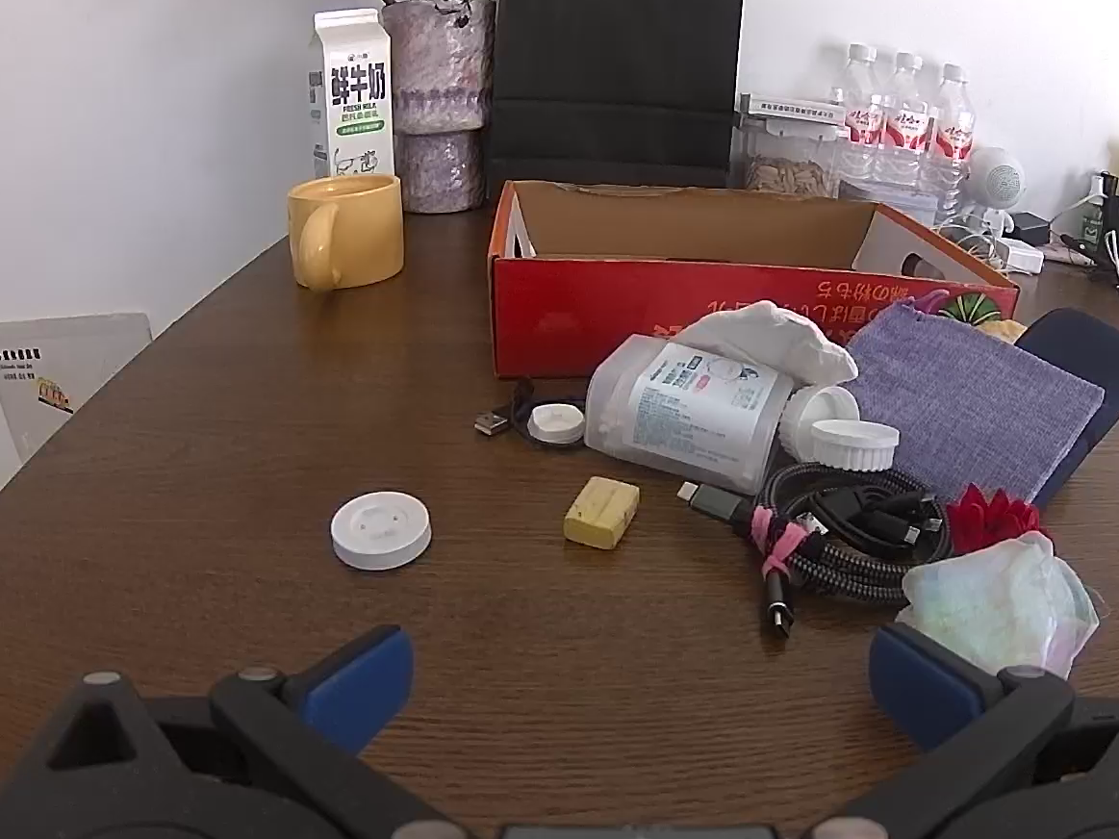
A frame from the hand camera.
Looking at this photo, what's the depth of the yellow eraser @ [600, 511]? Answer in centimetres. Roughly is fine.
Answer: 28
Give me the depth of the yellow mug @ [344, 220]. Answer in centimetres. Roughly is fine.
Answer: 49
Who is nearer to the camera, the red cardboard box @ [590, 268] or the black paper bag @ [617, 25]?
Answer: red cardboard box
